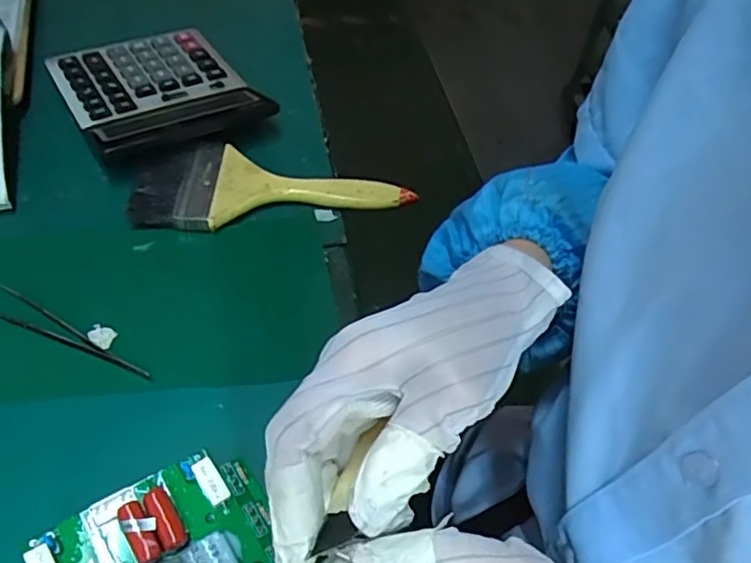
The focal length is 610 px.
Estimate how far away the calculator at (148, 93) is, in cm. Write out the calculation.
Opposite edges: (45, 61), (278, 110)
Physical span ~ 20.2 cm
Span in the image = sqrt((278 - 45)**2 + (110 - 61)**2) = 238 px
Depth = focal length * physical span / span in the image = 610 * 20.2 / 238 = 51.8 cm
